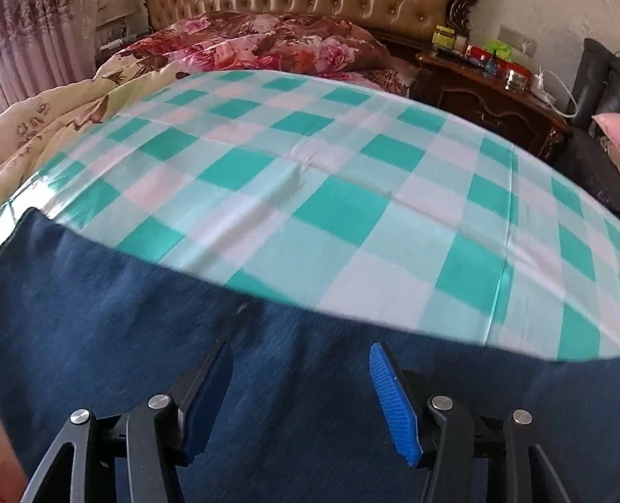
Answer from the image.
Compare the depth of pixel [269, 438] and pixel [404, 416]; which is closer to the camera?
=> pixel [404, 416]
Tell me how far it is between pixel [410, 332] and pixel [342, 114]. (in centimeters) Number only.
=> 28.4
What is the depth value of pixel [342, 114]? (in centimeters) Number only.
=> 32.9
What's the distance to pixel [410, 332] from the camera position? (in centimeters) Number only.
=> 14.6
